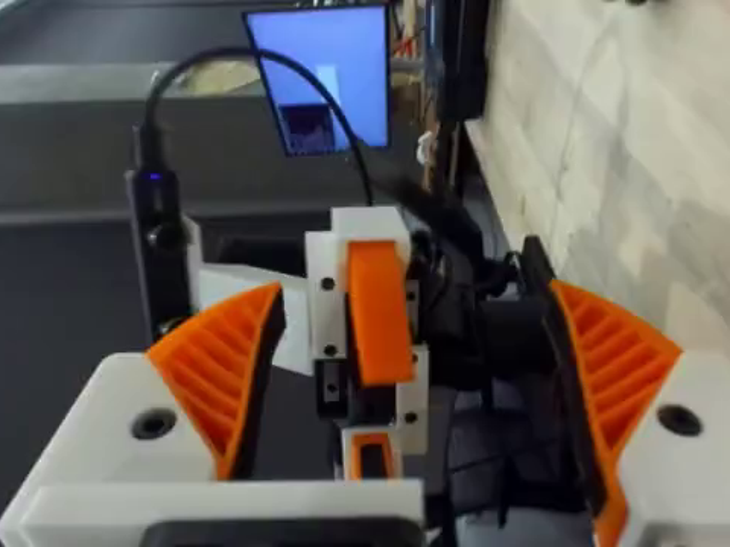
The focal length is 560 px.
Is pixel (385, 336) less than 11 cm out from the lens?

No

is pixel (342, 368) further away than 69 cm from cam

No

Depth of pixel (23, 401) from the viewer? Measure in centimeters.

~239.6 cm

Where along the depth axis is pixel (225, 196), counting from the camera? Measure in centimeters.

~338.1 cm

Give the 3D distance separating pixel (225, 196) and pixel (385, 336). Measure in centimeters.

~331.1 cm

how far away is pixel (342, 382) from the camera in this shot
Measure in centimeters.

~32.8 cm

